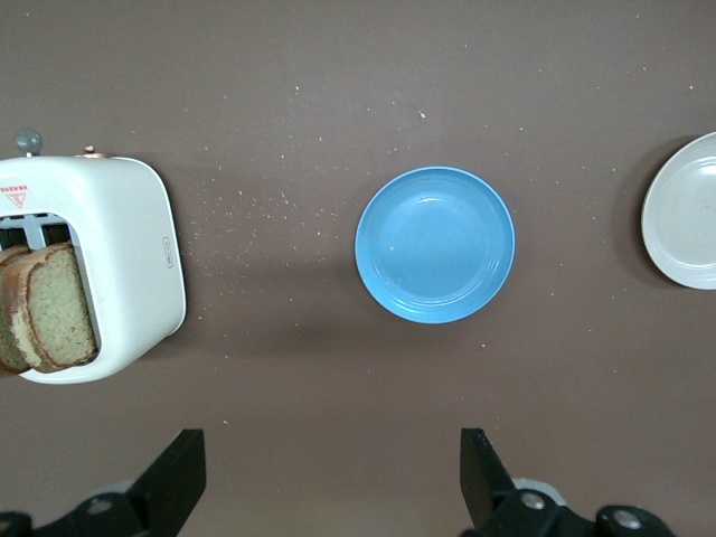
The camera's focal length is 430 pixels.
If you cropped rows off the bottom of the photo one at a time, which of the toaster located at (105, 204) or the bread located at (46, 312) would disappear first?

the bread

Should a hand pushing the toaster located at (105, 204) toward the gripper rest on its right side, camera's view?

no

